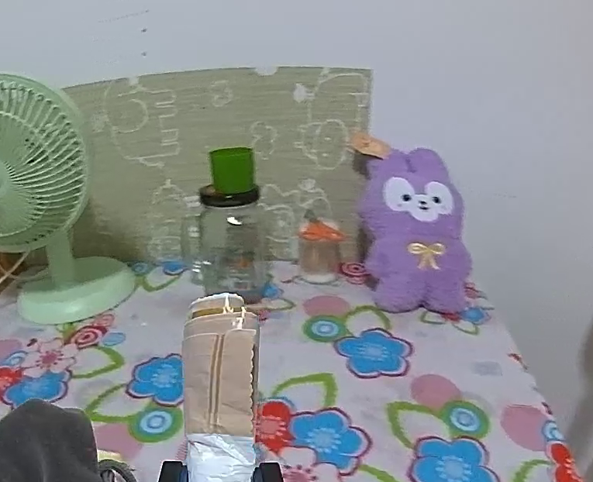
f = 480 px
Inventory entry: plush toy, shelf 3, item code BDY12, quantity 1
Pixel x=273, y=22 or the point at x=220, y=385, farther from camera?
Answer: Pixel x=273, y=22
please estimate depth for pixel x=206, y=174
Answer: 67.0cm
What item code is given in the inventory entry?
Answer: The item code is BDY12.
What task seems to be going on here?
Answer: A gripper seems to be facing items on a table, but the exact task isn't clear.
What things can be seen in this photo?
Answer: Fan, glass jar, green object, small glass container, purple plush toy, floral cover, gripper
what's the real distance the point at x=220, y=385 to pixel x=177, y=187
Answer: 59.9cm
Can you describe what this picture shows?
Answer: A table with a colorful floral cover holds a pale green fan, a glass jar with a green object on its lid, a small glass container with an orange top and a purple plush toy, with a tan-wrapped gripper in the foreground.
